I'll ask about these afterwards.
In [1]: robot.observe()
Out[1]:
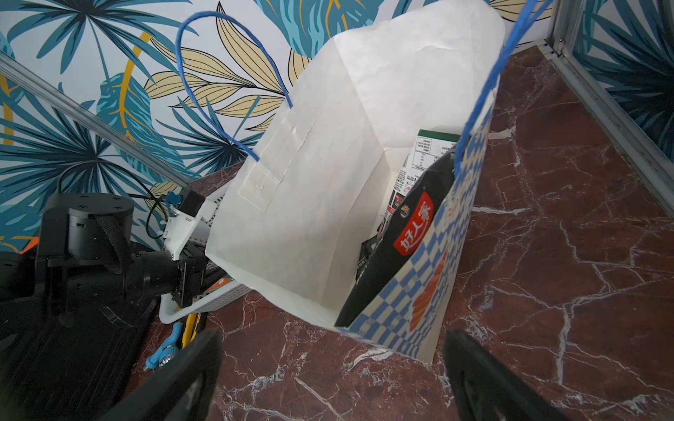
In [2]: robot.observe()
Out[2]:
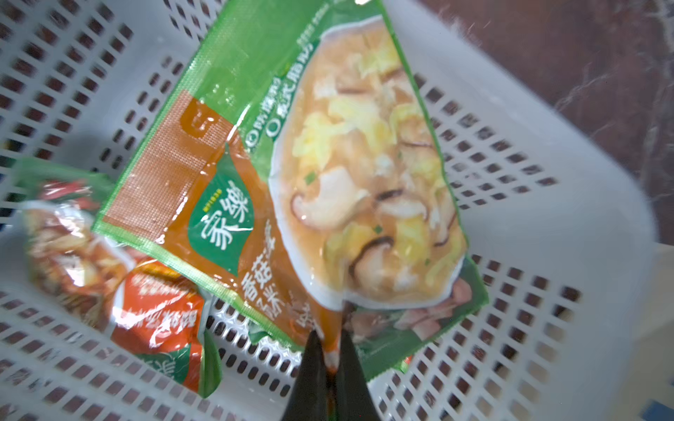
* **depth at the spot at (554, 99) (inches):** 8.9
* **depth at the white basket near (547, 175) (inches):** 4.8
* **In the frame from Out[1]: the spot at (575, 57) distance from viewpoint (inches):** 19.3
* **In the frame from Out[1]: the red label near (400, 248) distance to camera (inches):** 6.6
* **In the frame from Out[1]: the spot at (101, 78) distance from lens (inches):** 25.1
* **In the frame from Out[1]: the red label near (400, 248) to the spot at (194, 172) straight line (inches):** 38.1
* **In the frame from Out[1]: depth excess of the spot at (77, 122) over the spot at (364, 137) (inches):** 12.4
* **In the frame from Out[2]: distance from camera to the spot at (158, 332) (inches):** 6.2
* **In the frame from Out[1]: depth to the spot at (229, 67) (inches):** 23.7
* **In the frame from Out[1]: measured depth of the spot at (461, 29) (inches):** 8.7
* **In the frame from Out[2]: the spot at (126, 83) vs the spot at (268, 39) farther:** spot at (126, 83)
